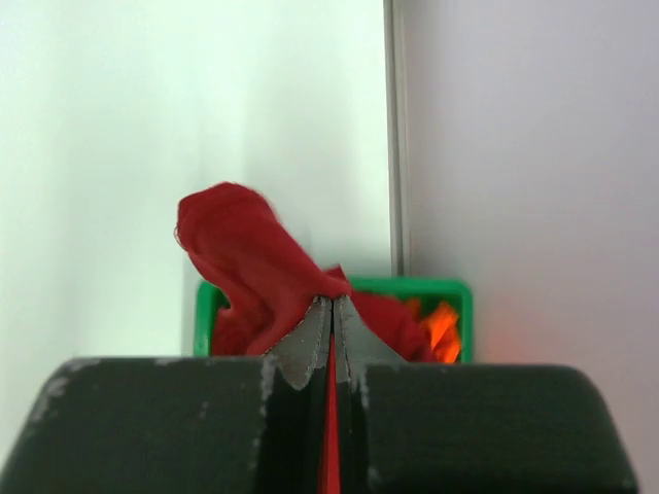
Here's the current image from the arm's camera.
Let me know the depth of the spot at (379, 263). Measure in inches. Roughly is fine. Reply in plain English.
Looking through the camera, the spot at (379, 263) is about 18 inches away.
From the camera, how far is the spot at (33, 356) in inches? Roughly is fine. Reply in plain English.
From where the picture was taken, the spot at (33, 356) is about 13 inches away.
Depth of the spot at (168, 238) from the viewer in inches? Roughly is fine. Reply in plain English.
By my estimate, the spot at (168, 238) is 15 inches from the camera.
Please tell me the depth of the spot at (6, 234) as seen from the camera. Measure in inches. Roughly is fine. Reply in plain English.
In this image, the depth of the spot at (6, 234) is roughly 13 inches.
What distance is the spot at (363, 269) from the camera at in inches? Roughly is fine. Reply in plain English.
The camera is separated from the spot at (363, 269) by 17 inches.
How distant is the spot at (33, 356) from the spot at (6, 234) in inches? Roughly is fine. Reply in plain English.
The spot at (6, 234) and the spot at (33, 356) are 4 inches apart.
